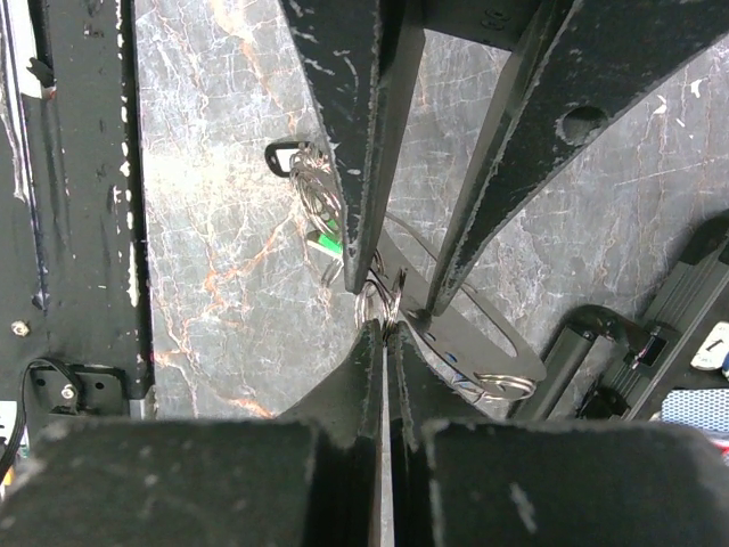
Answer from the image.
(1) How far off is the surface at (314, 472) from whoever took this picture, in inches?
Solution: 1.4in
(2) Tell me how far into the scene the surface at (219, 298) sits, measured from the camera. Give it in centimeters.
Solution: 35.2cm
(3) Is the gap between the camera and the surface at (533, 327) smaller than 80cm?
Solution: yes
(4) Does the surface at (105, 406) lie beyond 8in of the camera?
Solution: yes
